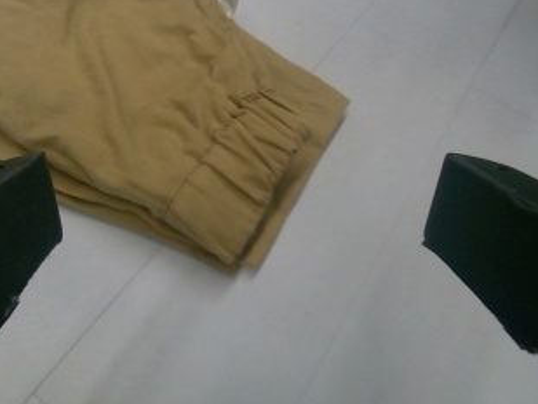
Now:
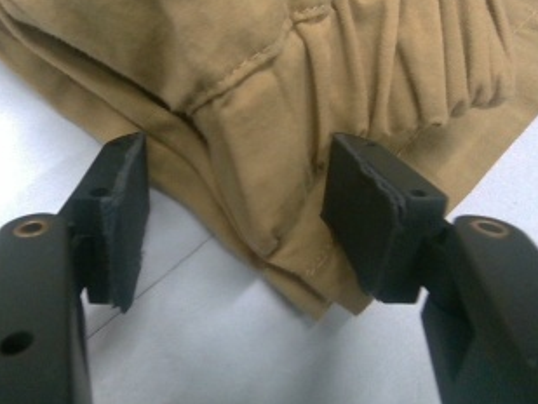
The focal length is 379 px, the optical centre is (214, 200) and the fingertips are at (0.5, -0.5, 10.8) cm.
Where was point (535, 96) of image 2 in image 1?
[320, 141]
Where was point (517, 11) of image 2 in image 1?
[303, 98]
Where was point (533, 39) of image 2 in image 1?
[312, 110]
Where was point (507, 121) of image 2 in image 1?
[311, 155]
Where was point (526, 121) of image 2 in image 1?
[319, 154]
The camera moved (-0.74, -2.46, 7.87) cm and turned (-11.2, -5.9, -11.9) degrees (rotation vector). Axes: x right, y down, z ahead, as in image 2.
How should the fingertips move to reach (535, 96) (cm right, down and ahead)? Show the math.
In image 1: (320, 141)
Lens distortion: small
With the camera's turn undone = (320, 141) rotated by (11.2, 5.9, 11.9) degrees = (388, 88)
Parallax in x = 388 - 535 = -147 px
Pixels from centre = 388 - 214 = 174 px
Depth = (focal length × move right - pixels from centre × move ahead) / parallax = (379 × (-0.74) - 174 × 7.87) / (-147) = (-280.46 - 1369.38) / (-147) = -1649.84 / (-147) = 11.2 cm
Right of the camera = (x - centre x) × depth / focal length = (535 - 214) × 11.2 / 379 = 9.5 cm
Down from the camera = (y - centre y) × depth / focal length = (96 - 200) × 11.2 / 379 = -3.1 cm
From the fingertips = (right, down, depth) - fingertips = (9.5, -3.1, 11.2) - (0.5, -0.5, 10.8) = (9.0, -2.6, 0.4) cm
Between the fingers? no
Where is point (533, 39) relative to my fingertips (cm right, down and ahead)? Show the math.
In image 1: (312, 110)
Lens distortion: small
With the camera's turn undone = (312, 110) rotated by (11.2, 5.9, 11.9) degrees = (389, 52)
Parallax in x = 389 - 533 = -144 px
Pixels from centre = 389 - 214 = 175 px
Depth = (focal length × move right - pixels from centre × move ahead) / parallax = (379 × (-0.74) - 175 × 7.87) / (-144) = (-280.46 - 1377.25) / (-144) = -1657.71 / (-144) = 11.5 cm
Right of the camera = (x - centre x) × depth / focal length = (533 - 214) × 11.5 / 379 = 9.7 cm
Down from the camera = (y - centre y) × depth / focal length = (39 - 200) × 11.5 / 379 = -4.9 cm
From the fingertips = (right, down, depth) - fingertips = (9.7, -4.9, 11.5) - (0.5, -0.5, 10.8) = (9.2, -4.4, 0.7) cm
Between the fingers? no
